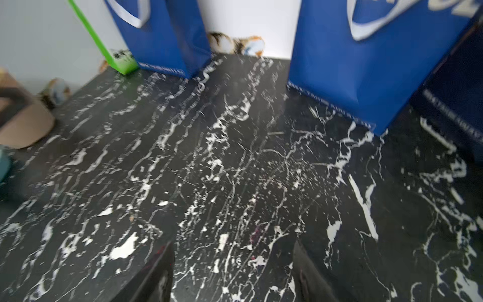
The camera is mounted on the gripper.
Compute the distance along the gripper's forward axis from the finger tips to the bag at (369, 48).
19.3 cm
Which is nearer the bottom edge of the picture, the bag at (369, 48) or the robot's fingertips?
the robot's fingertips
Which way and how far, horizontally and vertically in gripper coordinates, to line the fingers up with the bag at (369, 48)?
17.5 cm right; 10.4 cm up
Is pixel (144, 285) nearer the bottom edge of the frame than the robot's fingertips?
yes
